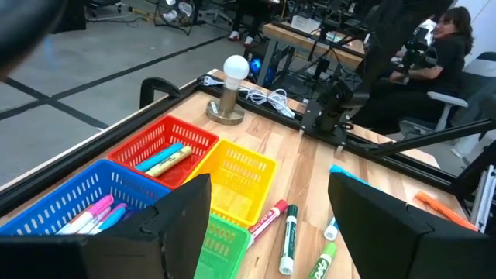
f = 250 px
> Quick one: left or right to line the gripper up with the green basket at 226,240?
left
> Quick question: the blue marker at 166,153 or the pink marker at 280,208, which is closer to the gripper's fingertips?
pink marker
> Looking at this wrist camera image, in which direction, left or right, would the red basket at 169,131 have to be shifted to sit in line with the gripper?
right
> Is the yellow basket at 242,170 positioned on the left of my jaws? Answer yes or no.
yes
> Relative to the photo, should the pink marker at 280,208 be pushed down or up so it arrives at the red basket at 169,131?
up
